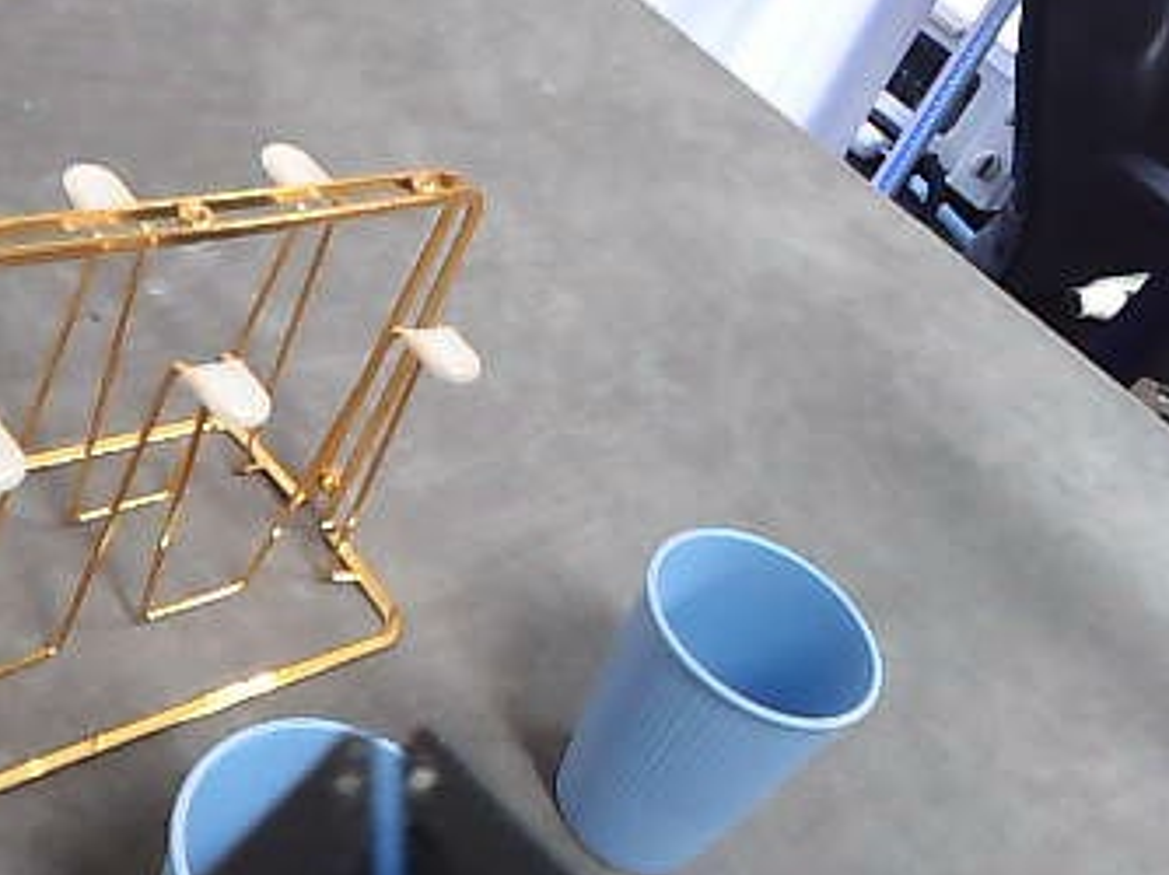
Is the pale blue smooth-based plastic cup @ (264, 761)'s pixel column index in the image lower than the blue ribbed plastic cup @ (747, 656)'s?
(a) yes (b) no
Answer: (a)
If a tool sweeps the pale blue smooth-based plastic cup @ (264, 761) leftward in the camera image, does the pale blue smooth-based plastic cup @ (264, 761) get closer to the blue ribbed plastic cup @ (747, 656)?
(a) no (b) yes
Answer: (a)
